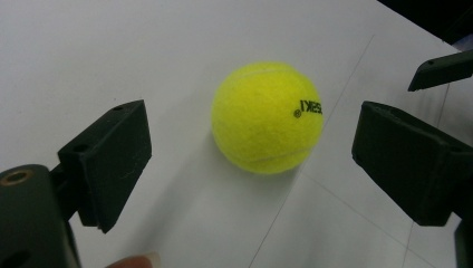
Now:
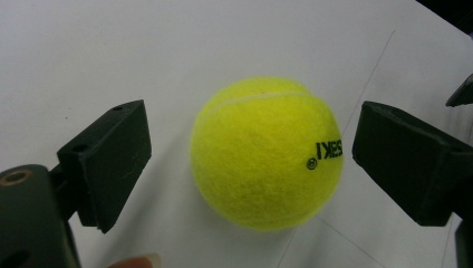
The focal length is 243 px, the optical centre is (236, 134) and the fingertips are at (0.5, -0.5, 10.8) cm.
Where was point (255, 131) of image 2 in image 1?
[258, 92]
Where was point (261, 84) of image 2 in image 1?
[262, 64]
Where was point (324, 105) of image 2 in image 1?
[307, 78]
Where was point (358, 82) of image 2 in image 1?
[343, 75]
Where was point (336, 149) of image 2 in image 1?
[315, 107]
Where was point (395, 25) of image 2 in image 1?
[375, 30]
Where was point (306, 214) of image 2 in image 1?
[296, 154]
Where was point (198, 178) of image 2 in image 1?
[218, 130]
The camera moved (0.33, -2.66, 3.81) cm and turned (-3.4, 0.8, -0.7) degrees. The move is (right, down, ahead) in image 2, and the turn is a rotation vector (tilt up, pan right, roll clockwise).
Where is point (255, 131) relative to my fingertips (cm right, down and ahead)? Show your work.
Same point in image 1: (258, 92)
Lens distortion: small
Without the rotation = (258, 92) rotated by (3.4, -0.8, 0.7) degrees = (255, 77)
Shift in y = 77 - 131 = -54 px
Pixels from centre = 77 - 134 = -57 px
Depth = (focal length * move down - pixels from centre * move ahead) / shift = (243 * (-2.66) - (-57) * 3.81) / (-54) = (-646.38 - (-217.17)) / (-54) = -429.21 / (-54) = 7.9 cm
Right of the camera = (x - centre x) * depth / focal length = (255 - 236) * 7.9 / 243 = 0.6 cm
Down from the camera = (y - centre y) * depth / focal length = (131 - 134) * 7.9 / 243 = -0.1 cm
Offset = (right, down, depth) - fingertips = (0.6, -0.1, 7.9) - (0.5, -0.5, 10.8) = (0.1, 0.4, -2.9) cm
Is that point where the fingertips would close? maybe
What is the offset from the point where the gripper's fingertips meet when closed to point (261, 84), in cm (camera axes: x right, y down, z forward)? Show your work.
Same point in image 1: (262, 64)
Lens distortion: small
Without the rotation = (262, 64) rotated by (3.4, -0.8, 0.7) degrees = (260, 49)
Shift in y = 49 - 84 = -35 px
Pixels from centre = 49 - 134 = -85 px
Depth = (focal length * move down - pixels from centre * move ahead) / shift = (243 * (-2.66) - (-85) * 3.81) / (-35) = (-646.38 - (-323.85)) / (-35) = -322.53 / (-35) = 9.2 cm
Right of the camera = (x - centre x) * depth / focal length = (261 - 236) * 9.2 / 243 = 0.9 cm
Down from the camera = (y - centre y) * depth / focal length = (84 - 134) * 9.2 / 243 = -1.9 cm
Offset = (right, down, depth) - fingertips = (0.9, -1.9, 9.2) - (0.5, -0.5, 10.8) = (0.4, -1.4, -1.6) cm
Is that point where the fingertips would close? no
